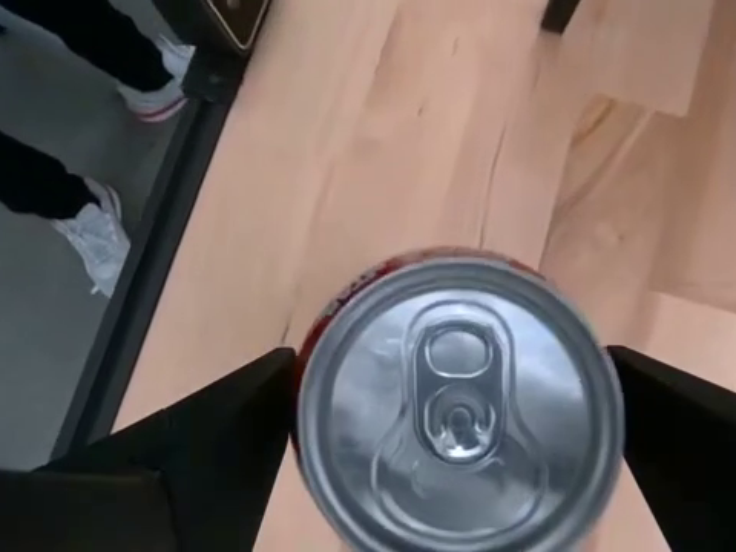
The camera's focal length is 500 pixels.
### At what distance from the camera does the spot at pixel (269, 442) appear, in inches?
~3.6 in

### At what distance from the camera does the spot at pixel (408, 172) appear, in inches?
~8.5 in

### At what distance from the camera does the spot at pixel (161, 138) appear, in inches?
~43.1 in

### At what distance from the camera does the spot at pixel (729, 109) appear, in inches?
~8.2 in

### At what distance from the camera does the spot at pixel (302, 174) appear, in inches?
~8.6 in

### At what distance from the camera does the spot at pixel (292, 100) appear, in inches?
~8.8 in

